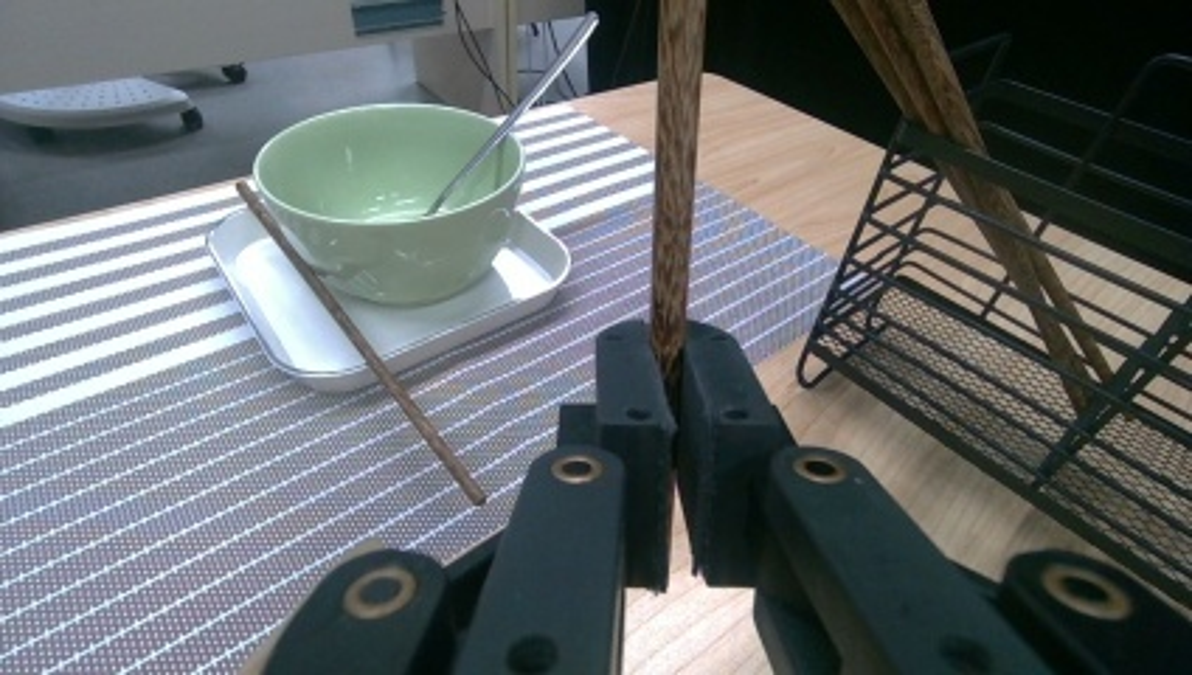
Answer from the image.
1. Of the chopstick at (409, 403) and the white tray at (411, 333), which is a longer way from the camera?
the white tray
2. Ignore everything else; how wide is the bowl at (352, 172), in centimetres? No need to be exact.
10 cm
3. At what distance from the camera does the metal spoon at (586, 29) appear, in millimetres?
307 mm
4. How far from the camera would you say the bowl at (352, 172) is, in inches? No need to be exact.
13 in
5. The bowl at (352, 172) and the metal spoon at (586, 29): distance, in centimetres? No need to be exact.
14 cm
